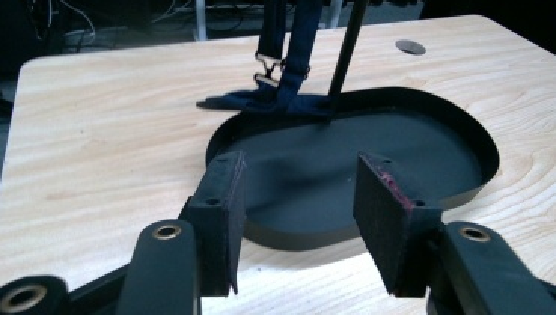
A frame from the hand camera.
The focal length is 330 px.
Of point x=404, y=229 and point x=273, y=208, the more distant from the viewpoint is point x=273, y=208.
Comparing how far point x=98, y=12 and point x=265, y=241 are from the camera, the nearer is point x=265, y=241.
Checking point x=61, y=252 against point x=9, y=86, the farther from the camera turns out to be point x=9, y=86.
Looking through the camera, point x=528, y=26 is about 112.6 cm away.
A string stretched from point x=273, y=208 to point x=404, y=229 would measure 21.9 cm.
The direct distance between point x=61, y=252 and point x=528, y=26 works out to 144.0 cm.
